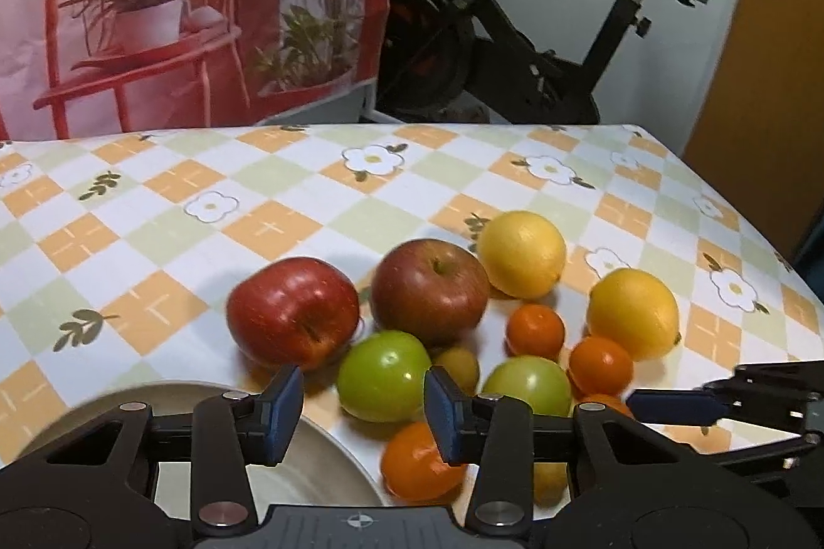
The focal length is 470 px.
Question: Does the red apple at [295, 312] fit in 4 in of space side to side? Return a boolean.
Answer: True

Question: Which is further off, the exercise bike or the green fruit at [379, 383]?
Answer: exercise bike

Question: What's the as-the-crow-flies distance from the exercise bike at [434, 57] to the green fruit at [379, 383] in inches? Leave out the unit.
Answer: 50

